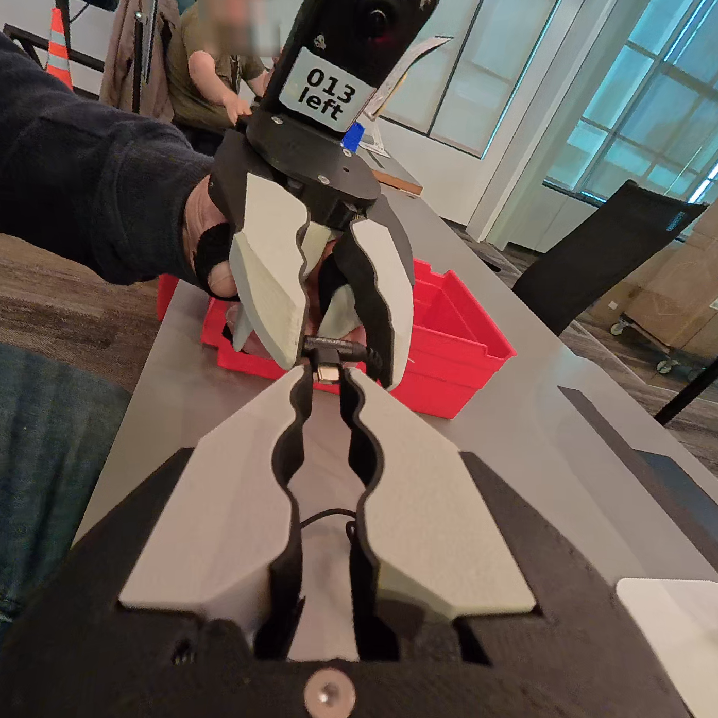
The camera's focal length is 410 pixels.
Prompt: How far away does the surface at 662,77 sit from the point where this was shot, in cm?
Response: 510.4

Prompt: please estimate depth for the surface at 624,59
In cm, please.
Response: 491.6

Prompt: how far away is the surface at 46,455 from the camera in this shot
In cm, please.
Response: 27.8

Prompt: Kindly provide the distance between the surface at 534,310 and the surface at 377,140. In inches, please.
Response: 55.8

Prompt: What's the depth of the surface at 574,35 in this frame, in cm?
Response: 463.9

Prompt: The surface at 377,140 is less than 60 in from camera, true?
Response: No

